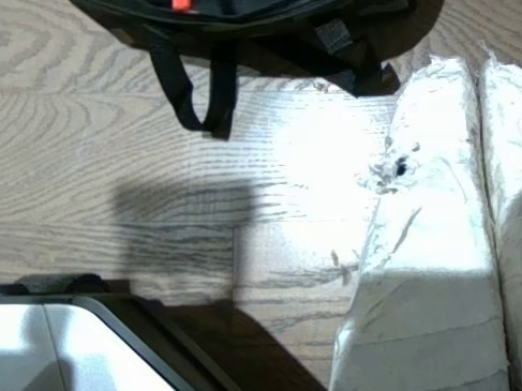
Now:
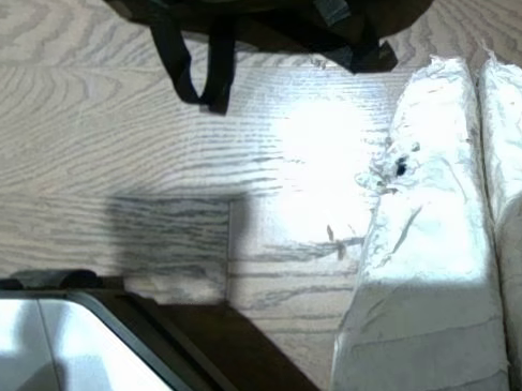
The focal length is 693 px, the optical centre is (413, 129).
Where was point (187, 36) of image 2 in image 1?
[187, 62]
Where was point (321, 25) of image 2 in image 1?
[322, 49]
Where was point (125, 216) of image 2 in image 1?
[129, 243]
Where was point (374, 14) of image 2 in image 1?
[376, 38]
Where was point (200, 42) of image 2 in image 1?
[202, 67]
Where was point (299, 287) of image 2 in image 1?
[304, 314]
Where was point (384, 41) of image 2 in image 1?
[386, 63]
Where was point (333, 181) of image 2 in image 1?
[337, 206]
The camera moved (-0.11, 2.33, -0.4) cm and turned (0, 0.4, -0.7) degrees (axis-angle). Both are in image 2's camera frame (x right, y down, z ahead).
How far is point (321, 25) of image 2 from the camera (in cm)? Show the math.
In image 1: (322, 49)
Lens distortion: small
With the camera's turn undone = (322, 49) rotated by (0, -0.4, 0.7) degrees = (318, 48)
Parallax in y = 48 - 25 = 23 px
Pixels from centre = 48 - 129 = -81 px
Depth = (focal length * move down - pixels from centre * move ahead) / parallax = (693 * 2.33 - (-81) * (-0.4)) / 23 = (1614.69 - 32.4) / 23 = 1582.29 / 23 = 68.8 cm
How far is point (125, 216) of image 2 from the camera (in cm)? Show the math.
In image 1: (129, 243)
Lens distortion: small
With the camera's turn undone = (129, 243) rotated by (0, -0.4, 0.7) degrees = (122, 240)
Parallax in y = 240 - 216 = 24 px
Pixels from centre = 240 - 129 = 111 px
Depth = (focal length * move down - pixels from centre * move ahead) / parallax = (693 * 2.33 - 111 * (-0.4)) / 24 = (1614.69 - (-44.4)) / 24 = 1659.09 / 24 = 69.1 cm
